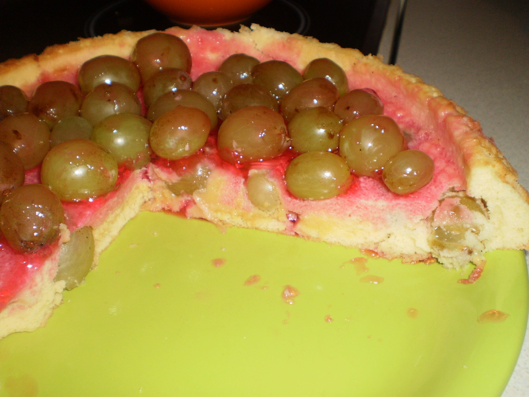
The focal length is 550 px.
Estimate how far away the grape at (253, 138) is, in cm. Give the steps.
Endpoints: (217, 139), (289, 139)
Physical span: about 2.8 cm
Apparent span = 289 - 217 = 72 px
Distance from the camera = focal length * physical span / apparent span = 550 * 2.8 / 72 = 21.4 cm
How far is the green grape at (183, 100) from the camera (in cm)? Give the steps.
Endpoints: (148, 108), (217, 117)
Physical span: about 2.8 cm
Apparent span = sqrt((217 - 148)^2 + (117 - 108)^2) = 70 px
Distance from the camera = focal length * physical span / apparent span = 550 * 2.8 / 70 = 22.0 cm
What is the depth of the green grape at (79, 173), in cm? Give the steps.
Endpoints: (40, 170), (117, 170)
Physical span: about 2.7 cm
Apparent span = 117 - 40 = 77 px
Distance from the camera = focal length * physical span / apparent span = 550 * 2.7 / 77 = 19.3 cm
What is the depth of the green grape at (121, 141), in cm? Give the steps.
Endpoints: (91, 139), (148, 139)
Physical span: about 2.2 cm
Apparent span = 148 - 91 = 57 px
Distance from the camera = focal length * physical span / apparent span = 550 * 2.2 / 57 = 21.2 cm
